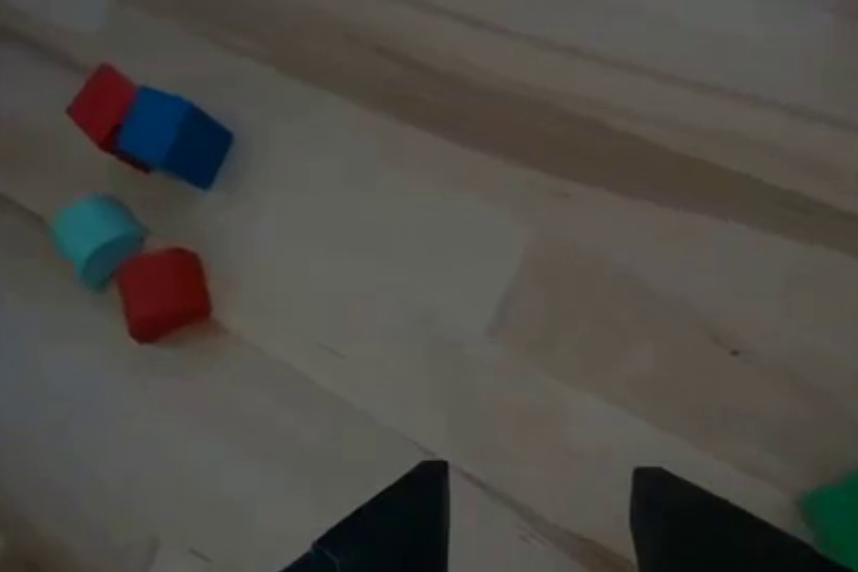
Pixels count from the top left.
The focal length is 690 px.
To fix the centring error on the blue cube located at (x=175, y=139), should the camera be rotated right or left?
Left.
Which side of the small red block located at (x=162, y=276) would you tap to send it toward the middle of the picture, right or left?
Left.
